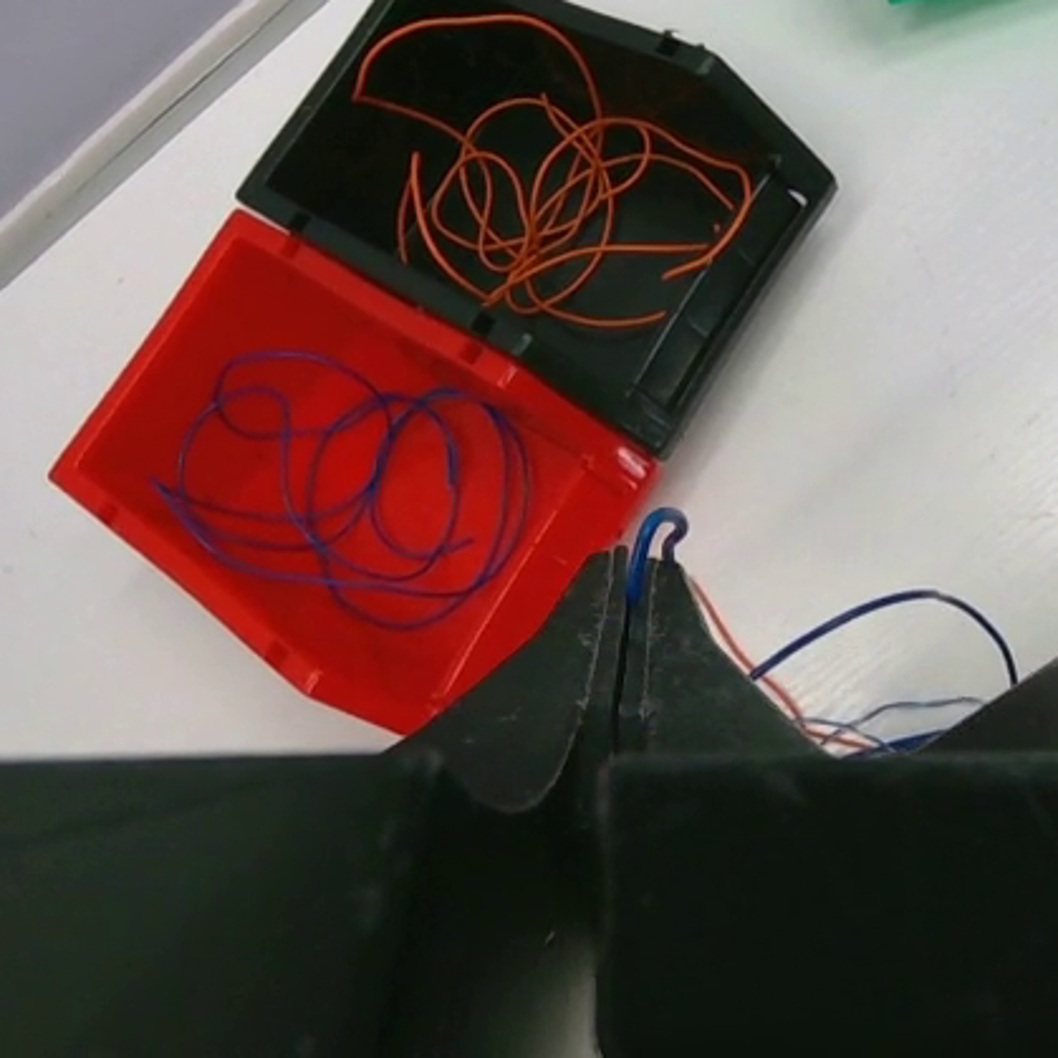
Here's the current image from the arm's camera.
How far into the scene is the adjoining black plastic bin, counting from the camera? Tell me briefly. Its depth is about 37.0cm.
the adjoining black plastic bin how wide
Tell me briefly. About 11.7cm, judging by the image.
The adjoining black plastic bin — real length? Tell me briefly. Around 17.8cm, longest side.
